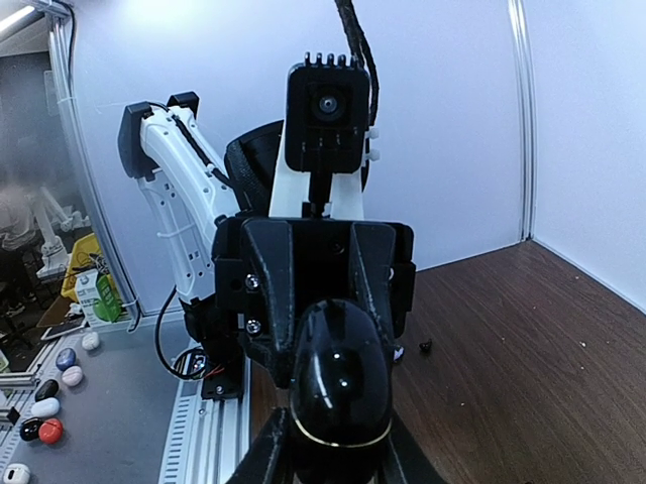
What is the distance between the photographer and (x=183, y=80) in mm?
563

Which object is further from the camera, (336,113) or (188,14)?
(188,14)

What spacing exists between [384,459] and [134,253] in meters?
0.745

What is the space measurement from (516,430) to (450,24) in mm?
752

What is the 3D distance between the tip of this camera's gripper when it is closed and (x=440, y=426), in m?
0.366

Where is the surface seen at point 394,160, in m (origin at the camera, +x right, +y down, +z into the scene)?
(0.140, -0.166, 0.699)

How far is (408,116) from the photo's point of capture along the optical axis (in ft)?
2.193

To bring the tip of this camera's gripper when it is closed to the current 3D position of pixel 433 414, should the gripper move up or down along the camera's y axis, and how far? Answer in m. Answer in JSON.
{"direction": "down", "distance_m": 0.176}

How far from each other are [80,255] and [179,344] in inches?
23.66

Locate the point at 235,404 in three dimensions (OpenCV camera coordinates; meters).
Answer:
(-0.138, 0.247, 0.460)

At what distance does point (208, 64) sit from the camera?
1.838ft

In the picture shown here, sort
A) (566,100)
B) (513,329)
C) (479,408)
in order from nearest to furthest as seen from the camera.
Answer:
(479,408) → (513,329) → (566,100)

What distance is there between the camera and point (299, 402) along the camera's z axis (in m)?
0.065

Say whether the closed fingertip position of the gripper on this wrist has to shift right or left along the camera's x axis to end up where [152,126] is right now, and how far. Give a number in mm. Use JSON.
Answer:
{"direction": "left", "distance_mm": 195}

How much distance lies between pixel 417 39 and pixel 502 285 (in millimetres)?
535

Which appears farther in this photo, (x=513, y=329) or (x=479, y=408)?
(x=513, y=329)

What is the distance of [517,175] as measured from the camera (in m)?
0.770

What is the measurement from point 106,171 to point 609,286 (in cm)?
107.7

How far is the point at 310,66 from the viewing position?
13.1 cm

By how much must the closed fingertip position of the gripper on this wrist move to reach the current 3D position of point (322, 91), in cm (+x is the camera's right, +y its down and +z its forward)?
(-0.4, -11.8, 4.5)

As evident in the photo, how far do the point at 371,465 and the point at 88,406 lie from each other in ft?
2.090

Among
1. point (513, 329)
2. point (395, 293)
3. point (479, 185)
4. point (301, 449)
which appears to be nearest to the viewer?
point (301, 449)

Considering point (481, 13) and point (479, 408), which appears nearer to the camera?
point (479, 408)

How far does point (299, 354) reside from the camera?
0.076m

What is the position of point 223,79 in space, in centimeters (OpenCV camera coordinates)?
(-19.7, -30.3, 57.7)

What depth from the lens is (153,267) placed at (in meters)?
0.691

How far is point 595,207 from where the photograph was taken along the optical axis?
0.566 m
